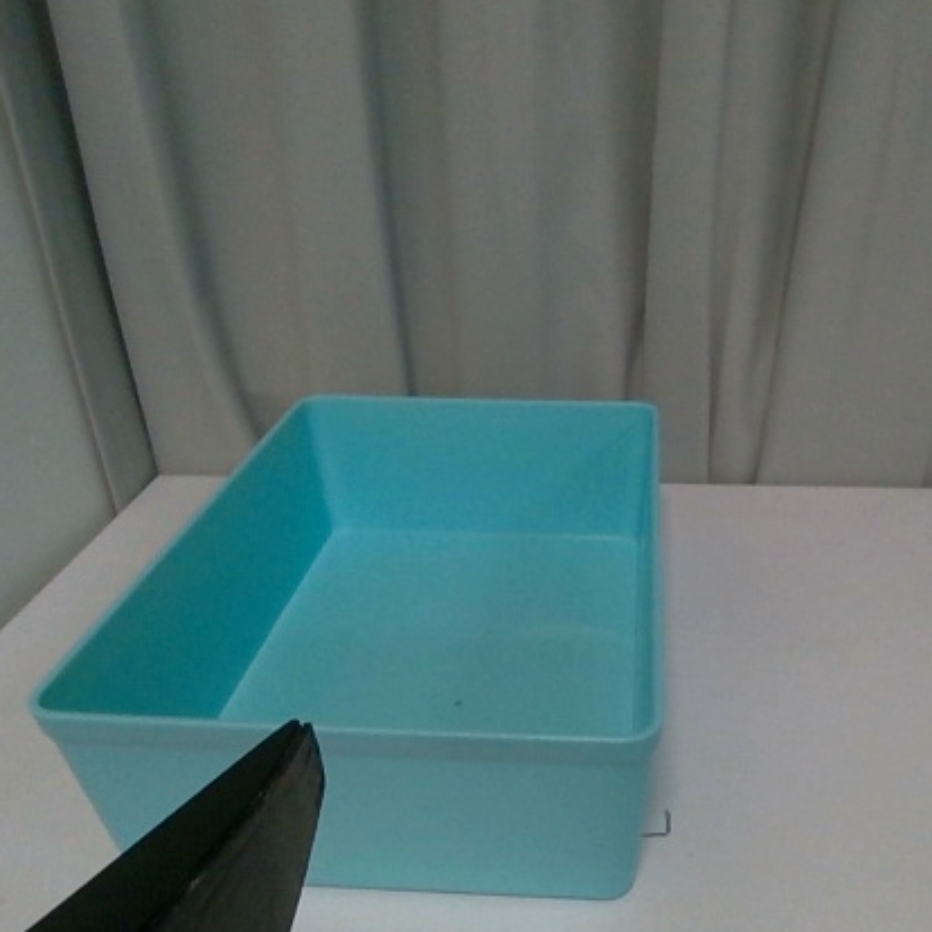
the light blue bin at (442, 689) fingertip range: 413 millimeters.
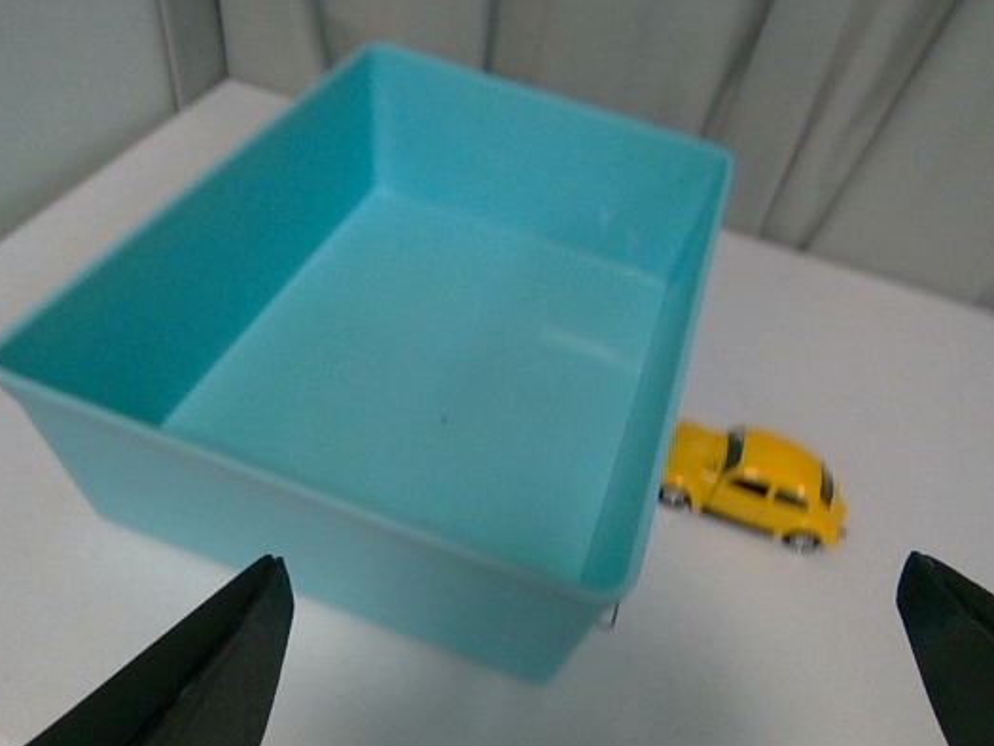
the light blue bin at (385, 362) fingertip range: 340 millimeters.
